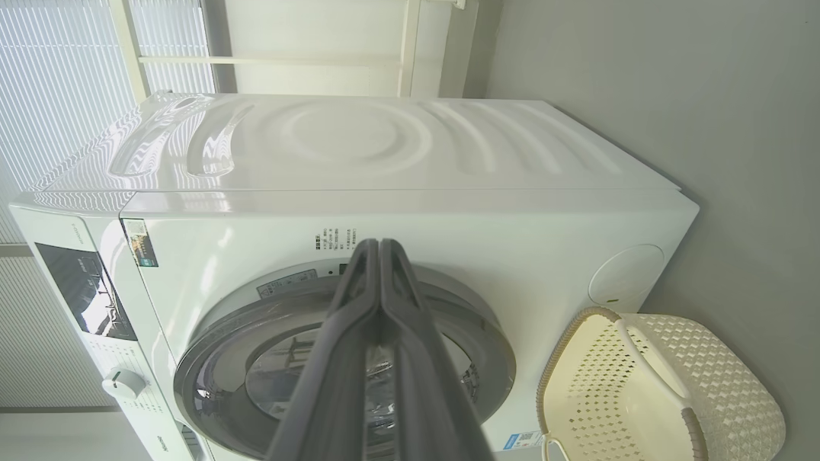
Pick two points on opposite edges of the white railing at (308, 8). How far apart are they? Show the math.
Physical size ≈ 85.4 cm
Edges: (110, 8), (420, 8)
Size in pixels = 420 − 110 = 310 px
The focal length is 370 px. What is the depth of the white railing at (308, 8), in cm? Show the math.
Distance = focal length × physical size ÷ size in pixels = 370 × 85.4 ÷ 310 = 101.9 cm
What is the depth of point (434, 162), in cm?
52.4
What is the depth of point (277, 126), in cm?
61.4
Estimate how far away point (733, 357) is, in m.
0.415
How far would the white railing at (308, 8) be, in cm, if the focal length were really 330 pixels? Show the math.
Distance = focal length × physical size ÷ size in pixels = 330 × 85.4 ÷ 310 = 90.9 cm
